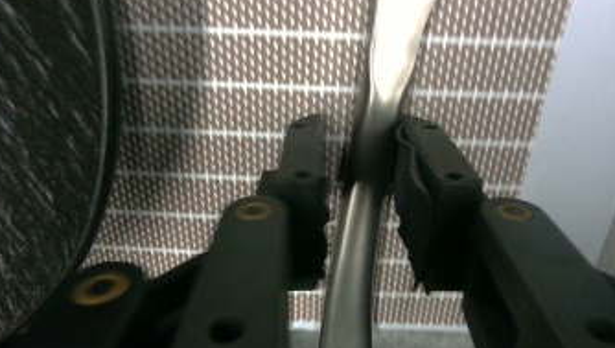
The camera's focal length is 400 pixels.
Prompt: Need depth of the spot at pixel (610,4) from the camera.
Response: ~8.7 cm

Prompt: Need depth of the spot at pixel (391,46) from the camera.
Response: ~9.4 cm

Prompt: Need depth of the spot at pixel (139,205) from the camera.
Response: ~11.9 cm

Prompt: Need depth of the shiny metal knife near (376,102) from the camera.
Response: ~9.9 cm

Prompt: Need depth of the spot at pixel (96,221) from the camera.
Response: ~9.6 cm

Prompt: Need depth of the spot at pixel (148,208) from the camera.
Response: ~12.0 cm

